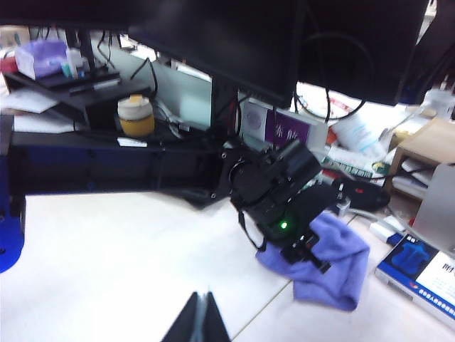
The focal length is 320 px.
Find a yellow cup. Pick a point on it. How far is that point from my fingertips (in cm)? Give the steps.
Where the fingertips would meet: at (201, 296), depth ≈ 9.6 cm
Yellow cup: at (135, 110), depth ≈ 79.0 cm
Forward = object depth − fingertip depth = 79.0 − 9.6 = 69.4 cm
Right of the fingertips ≈ -22.5 cm
Down from the fingertips ≈ -18.3 cm
Straight-line distance = √(forward² + right² + down²) = √(69.4² + (-22.5)² + (-18.3)²) = 75.2 cm
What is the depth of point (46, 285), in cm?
50.5
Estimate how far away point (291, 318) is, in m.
0.465
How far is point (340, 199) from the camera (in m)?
0.480
